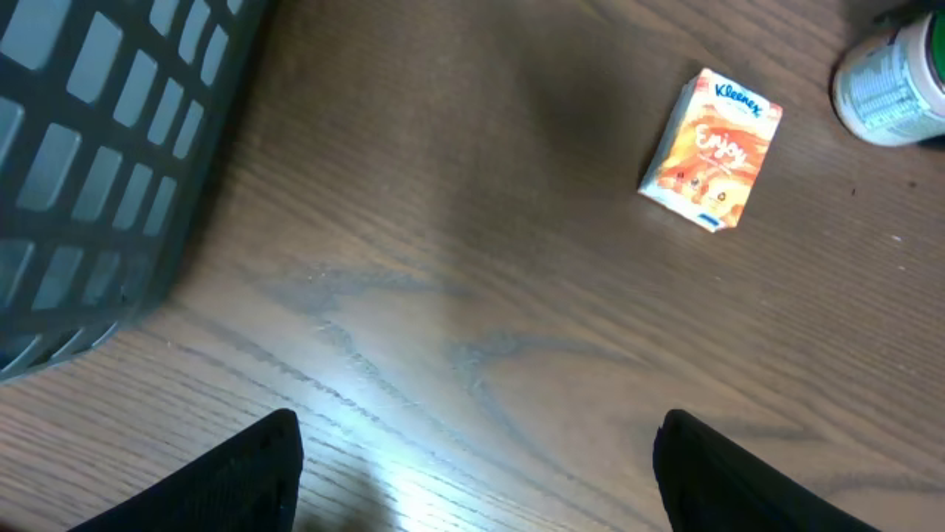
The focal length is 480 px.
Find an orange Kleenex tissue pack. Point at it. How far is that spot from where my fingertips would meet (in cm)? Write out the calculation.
Where the fingertips would meet: at (471, 437), depth ~ 9.5 cm
Orange Kleenex tissue pack: at (710, 151), depth ~ 24.9 cm
Forward = object depth - fingertip depth = 24.9 - 9.5 = 15.4 cm
Right of the fingertips ~ 12.4 cm
Down from the fingertips ~ -9.4 cm
Total distance = sqrt(forward**2 + right**2 + down**2) = sqrt(15.4**2 + 12.4**2 + (-9.4)**2) = 21.9 cm
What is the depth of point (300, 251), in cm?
26.1
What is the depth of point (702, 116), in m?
0.251
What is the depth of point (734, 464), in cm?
7.0
